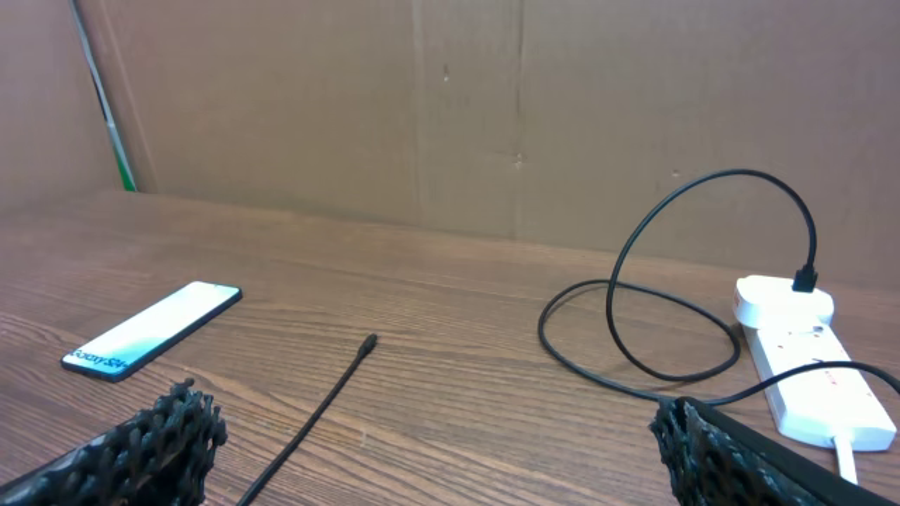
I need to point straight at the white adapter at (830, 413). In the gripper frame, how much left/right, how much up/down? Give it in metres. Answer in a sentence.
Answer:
The in-plane displacement from the gripper axis to the white adapter at (830, 413) amounts to 0.26 metres right and 0.16 metres down.
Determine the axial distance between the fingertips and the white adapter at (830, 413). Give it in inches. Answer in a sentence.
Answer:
The remaining forward travel before the fingers are even with the white adapter at (830, 413) is 6 inches.
